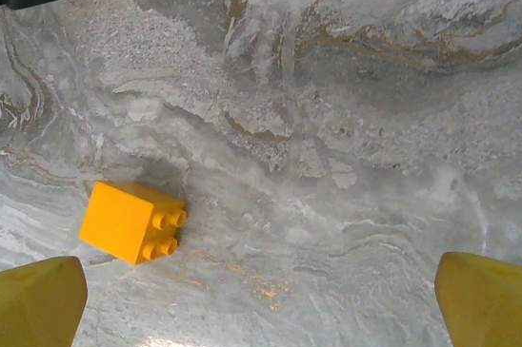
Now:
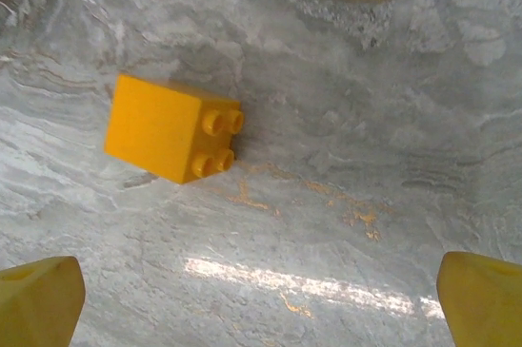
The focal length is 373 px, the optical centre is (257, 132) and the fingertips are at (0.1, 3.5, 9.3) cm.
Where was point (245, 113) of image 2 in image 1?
[187, 211]
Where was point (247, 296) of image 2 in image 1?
out of view
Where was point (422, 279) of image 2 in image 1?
[307, 342]
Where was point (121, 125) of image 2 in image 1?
[94, 218]
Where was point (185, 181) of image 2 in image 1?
[137, 262]
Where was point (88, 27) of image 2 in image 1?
[75, 135]
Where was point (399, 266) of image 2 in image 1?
[292, 332]
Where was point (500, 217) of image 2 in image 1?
[356, 294]
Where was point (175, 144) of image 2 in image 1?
[132, 235]
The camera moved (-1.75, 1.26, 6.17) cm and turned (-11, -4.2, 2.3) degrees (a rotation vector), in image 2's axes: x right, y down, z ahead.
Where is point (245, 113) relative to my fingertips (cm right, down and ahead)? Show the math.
Same point in image 1: (187, 211)
Lens distortion: small
With the camera's turn undone = (187, 211) rotated by (11, 4.2, -2.3) degrees = (218, 140)
Disparity in x = 218 − 245 = -27 px
Pixels from centre = 218 − 257 = -39 px
Depth = (focal length × move right − pixels from centre × move ahead) / disparity = (373 × (-1.75) − (-39) × 6.17) / (-27) = (-652.75 − (-240.63)) / (-27) = -412.12 / (-27) = 15.3 cm
Right of the camera = (x − centre x) × depth / focal length = (245 − 257) × 15.3 / 373 = -0.5 cm
Down from the camera = (y − centre y) × depth / focal length = (113 − 132) × 15.3 / 373 = -0.8 cm
From the fingertips = (right, down, depth) − fingertips = (-0.5, -0.8, 15.3) − (0.1, 3.5, 9.3) = (-0.6, -4.3, 6.0) cm
Would closing now pinch that exact spot? no
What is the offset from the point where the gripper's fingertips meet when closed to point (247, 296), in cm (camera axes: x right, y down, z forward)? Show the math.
Same point in image 1: out of view, so can't triangulate
Estimated depth ≈ 15.9 cm
Right of the camera = (x − centre x) × depth / focal length = (247 − 257) × 15.9 / 373 = -0.4 cm
Down from the camera = (y − centre y) × depth / focal length = (296 − 132) × 15.9 / 373 = 7.0 cm
From the fingertips = (right, down, depth) − fingertips = (-0.4, 7.0, 15.9) − (0.1, 3.5, 9.3) = (-0.5, 3.5, 6.6) cm
Would closing now pinch that exact spot? no
